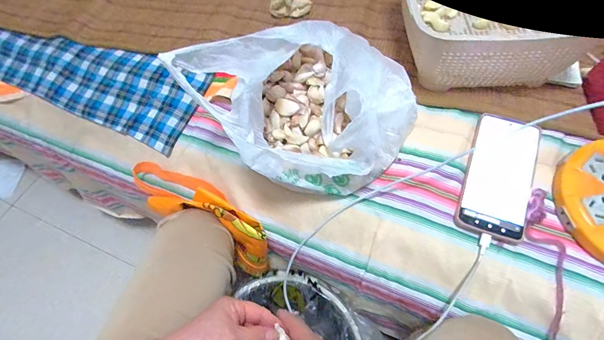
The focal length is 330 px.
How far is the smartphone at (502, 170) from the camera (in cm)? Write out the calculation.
Edges: (514, 120), (486, 234)
Real size across the view ≈ 14.6 cm
Size in the image = sqrt((514 - 486)^2 + (234 - 120)^2) = 117 px
Distance = focal length * real size / size in the image = 330 * 14.6 / 117 = 41.2 cm
